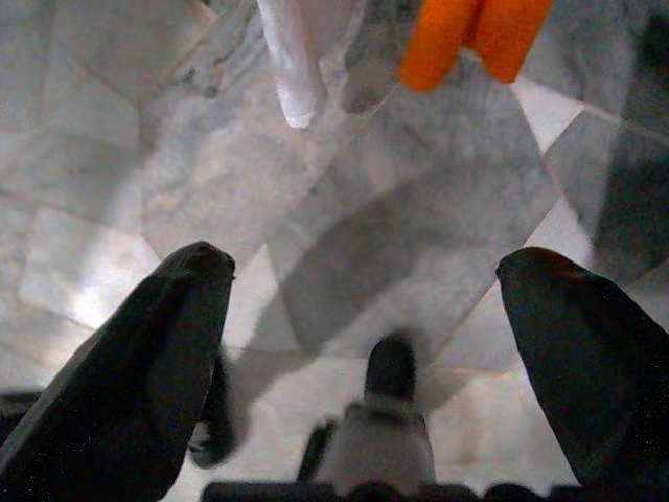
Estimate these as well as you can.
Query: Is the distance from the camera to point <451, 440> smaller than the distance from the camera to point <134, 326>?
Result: no
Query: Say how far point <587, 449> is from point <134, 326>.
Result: 76 millimeters
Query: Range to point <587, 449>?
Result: 70 millimeters
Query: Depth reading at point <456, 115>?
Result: 625 millimeters
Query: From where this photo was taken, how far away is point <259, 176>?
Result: 636 millimeters
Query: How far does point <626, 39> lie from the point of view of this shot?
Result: 628 millimeters
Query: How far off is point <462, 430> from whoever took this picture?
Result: 593 millimeters
